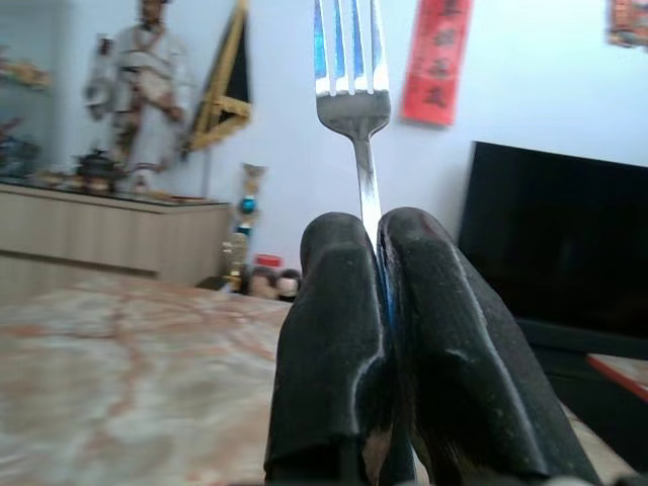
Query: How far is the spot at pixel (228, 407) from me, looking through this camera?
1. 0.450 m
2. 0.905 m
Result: 1
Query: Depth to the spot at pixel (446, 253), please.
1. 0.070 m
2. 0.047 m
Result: 1
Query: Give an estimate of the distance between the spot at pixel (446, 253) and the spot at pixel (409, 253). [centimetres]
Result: 0.6 cm
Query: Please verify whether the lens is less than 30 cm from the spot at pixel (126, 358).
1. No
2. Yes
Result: 1
